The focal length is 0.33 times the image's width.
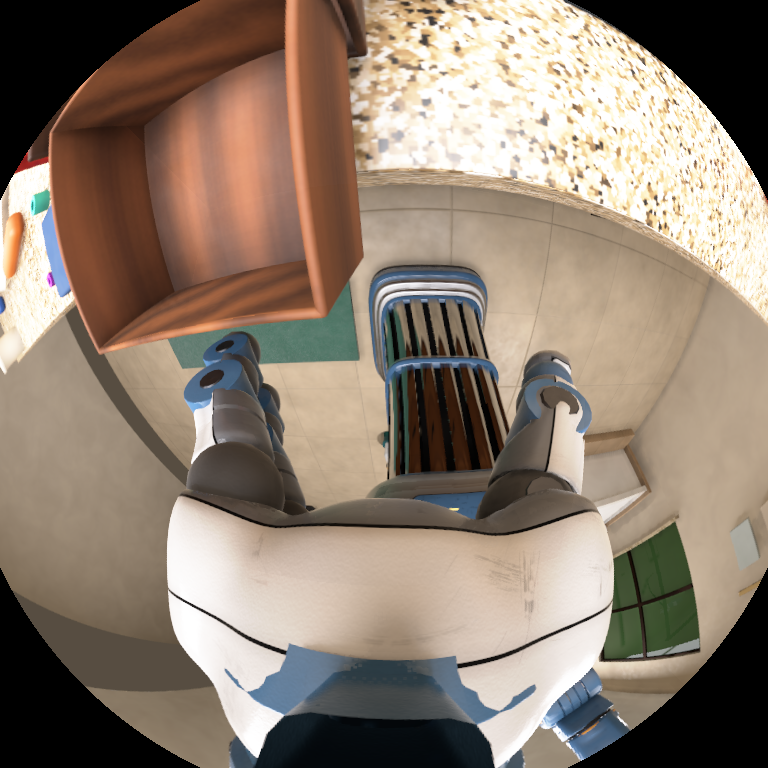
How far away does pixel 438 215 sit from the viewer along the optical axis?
828 mm

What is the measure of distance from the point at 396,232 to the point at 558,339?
970 mm

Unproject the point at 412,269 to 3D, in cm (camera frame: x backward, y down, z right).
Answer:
(-88.6, -42.6, 10.6)

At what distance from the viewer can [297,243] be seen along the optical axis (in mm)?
102

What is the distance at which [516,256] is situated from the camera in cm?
89.4

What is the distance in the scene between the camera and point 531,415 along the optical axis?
70 millimetres

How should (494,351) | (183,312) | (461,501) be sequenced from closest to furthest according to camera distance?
1. (183,312)
2. (461,501)
3. (494,351)

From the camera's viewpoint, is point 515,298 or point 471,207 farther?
point 515,298

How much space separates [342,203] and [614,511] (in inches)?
112.93

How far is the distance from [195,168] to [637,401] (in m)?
2.51

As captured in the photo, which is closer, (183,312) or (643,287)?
(183,312)

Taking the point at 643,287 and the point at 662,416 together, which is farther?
the point at 662,416

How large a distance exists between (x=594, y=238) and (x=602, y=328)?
51.9 centimetres

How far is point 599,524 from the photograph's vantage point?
3.1cm

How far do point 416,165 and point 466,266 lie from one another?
100.3cm

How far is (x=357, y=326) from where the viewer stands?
1.17 metres

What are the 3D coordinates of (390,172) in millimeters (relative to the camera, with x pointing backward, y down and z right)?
(-93, -100, 3)

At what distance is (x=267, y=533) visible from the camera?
0.04 m

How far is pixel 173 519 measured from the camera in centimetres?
3.2

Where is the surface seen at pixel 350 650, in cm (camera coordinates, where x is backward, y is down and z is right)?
(-1.8, 3.0, -0.4)

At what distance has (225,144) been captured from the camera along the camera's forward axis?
65mm

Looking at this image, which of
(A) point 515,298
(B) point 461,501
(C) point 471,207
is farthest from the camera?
(A) point 515,298

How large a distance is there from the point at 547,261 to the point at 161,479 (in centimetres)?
458.7
